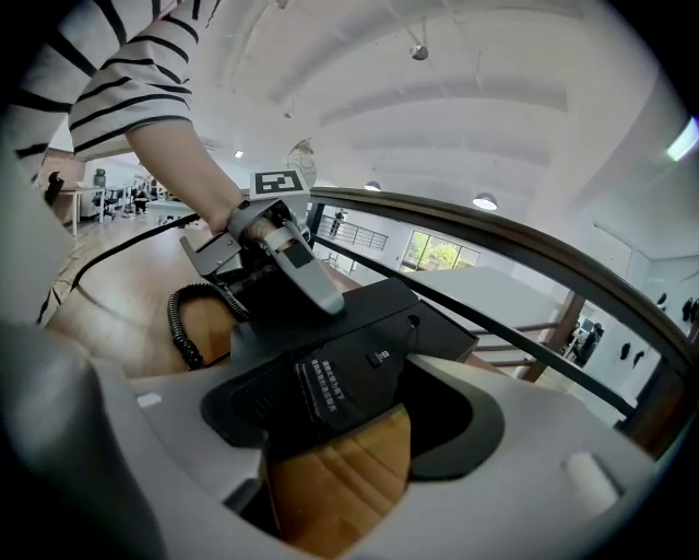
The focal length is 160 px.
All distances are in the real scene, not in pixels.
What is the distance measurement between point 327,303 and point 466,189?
19.379 feet

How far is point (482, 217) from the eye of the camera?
12.26 inches

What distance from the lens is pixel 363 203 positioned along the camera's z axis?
0.56 meters

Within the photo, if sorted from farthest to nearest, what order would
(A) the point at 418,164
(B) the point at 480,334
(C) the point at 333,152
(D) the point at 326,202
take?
(C) the point at 333,152
(A) the point at 418,164
(B) the point at 480,334
(D) the point at 326,202

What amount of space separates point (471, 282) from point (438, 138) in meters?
3.59

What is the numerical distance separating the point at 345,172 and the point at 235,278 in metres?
6.83

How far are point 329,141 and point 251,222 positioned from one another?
19.649ft

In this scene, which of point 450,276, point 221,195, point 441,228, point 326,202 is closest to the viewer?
point 221,195

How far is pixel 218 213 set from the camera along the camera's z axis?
163mm

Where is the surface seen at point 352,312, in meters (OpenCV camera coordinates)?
(0.005, 0.035, 0.155)

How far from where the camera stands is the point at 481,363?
0.819 feet

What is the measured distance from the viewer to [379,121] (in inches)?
123.62

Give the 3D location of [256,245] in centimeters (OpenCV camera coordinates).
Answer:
(-9.4, -3.0, 15.6)

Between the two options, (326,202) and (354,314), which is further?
(326,202)

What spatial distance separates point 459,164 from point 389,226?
14.101ft

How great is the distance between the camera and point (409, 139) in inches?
132.08

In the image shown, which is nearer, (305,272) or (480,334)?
(305,272)

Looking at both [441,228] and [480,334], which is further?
[480,334]

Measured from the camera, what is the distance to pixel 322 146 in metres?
4.63

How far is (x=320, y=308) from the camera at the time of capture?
135mm

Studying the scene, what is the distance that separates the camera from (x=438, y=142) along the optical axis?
9.876 feet

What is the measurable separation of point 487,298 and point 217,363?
203.8cm

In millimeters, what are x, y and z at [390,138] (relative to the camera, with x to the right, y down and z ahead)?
(1142, -3614, 3564)
